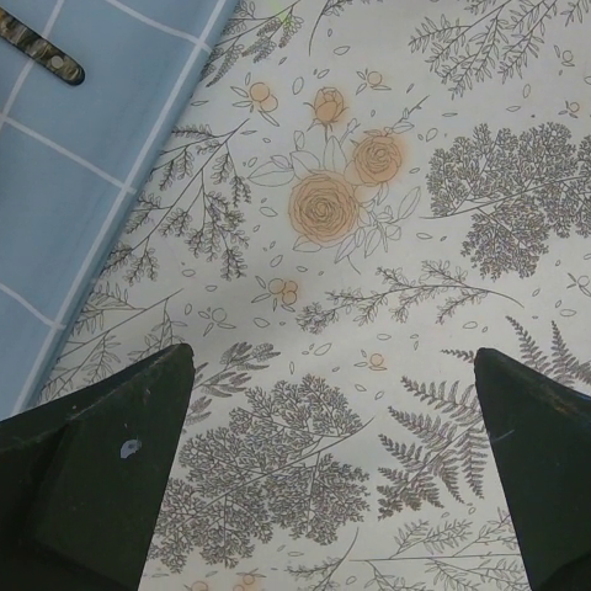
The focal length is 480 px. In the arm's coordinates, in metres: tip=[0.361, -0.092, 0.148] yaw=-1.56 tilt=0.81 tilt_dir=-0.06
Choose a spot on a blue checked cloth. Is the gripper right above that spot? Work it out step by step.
Blue checked cloth: pixel (69, 153)
Spot straight below the gripper: (319, 316)
Gap right in the picture ~ -0.134 m
Gap up in the picture ~ 0.088 m
Picture right, in the arm's axes = (cos(yaw), sin(yaw)) = (cos(-1.56), sin(-1.56)) = (0.011, -1.000)
Picture up, in the arm's axes = (-sin(yaw), cos(yaw)) = (1.000, 0.011)
Move = gap right * picture right + gap up * picture up = -0.134 * (0.011, -1.000) + 0.088 * (1.000, 0.011) = (0.087, 0.135) m
Target = tip + move = (0.361, -0.092) + (0.087, 0.135) = (0.448, 0.043) m
Length of the move = sqrt(0.087**2 + 0.135**2) = 0.161 m
Lined up (within 0.02 m)? 0.161 >= 0.02, so no
